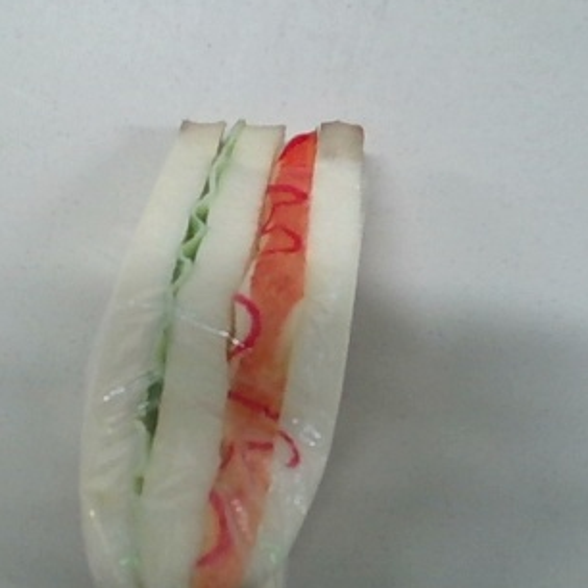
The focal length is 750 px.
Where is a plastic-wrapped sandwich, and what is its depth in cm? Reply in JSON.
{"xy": [218, 367], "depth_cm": 14.9}
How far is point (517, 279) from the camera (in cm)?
21.4
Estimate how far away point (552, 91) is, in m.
0.202
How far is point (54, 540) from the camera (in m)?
0.239
